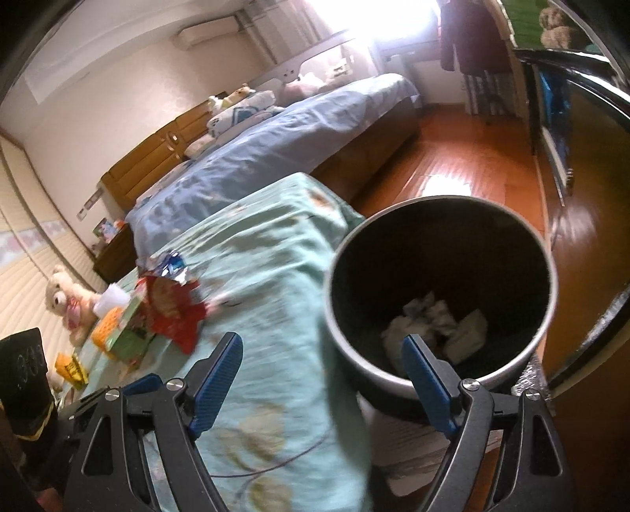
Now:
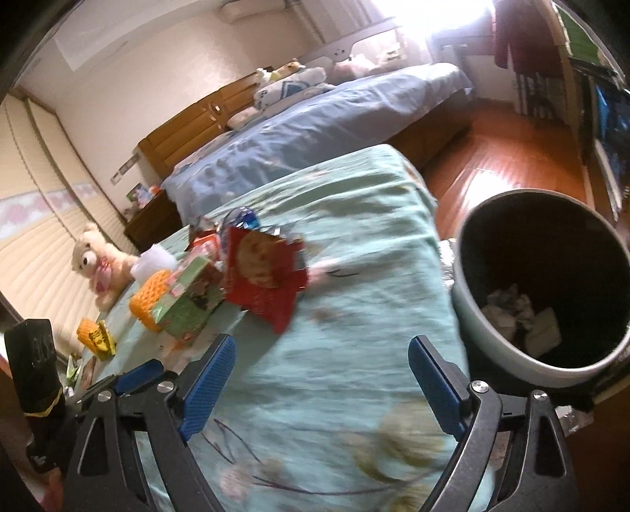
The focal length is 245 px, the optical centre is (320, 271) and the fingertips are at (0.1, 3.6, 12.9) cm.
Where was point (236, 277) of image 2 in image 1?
[154, 312]
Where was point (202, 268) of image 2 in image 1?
[138, 305]
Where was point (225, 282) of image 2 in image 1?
[148, 317]
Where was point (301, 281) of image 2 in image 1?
[200, 312]
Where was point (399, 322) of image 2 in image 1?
[261, 343]
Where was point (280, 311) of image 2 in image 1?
[187, 338]
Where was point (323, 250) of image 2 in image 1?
[224, 284]
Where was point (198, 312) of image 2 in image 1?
[139, 341]
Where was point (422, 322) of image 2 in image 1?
[276, 342]
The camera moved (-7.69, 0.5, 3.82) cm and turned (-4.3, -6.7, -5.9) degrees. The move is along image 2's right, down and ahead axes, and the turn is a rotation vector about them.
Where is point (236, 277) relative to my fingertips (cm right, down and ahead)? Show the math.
Same point in image 1: (154, 312)
Lens distortion: too large to triangulate
Estimated depth ~ 17.9 cm
Right of the camera ~ -6.4 cm
Down from the camera ~ 0.5 cm
Offset = (right, down, depth) - fingertips = (-6.4, 0.5, 17.9) - (0.1, 3.6, 12.9) = (-6.5, -3.1, 5.0) cm
If I closed now, would that point be between the fingertips? no
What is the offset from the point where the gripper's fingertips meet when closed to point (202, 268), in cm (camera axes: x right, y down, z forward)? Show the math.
Same point in image 1: (138, 305)
Lens distortion: too large to triangulate
Estimated depth ~ 21.6 cm
Right of the camera ~ -11.3 cm
Down from the camera ~ -0.3 cm
Offset = (right, down, depth) - fingertips = (-11.3, -0.3, 21.6) - (0.1, 3.6, 12.9) = (-11.4, -3.9, 8.7) cm
If I closed now, would that point be between the fingertips? no
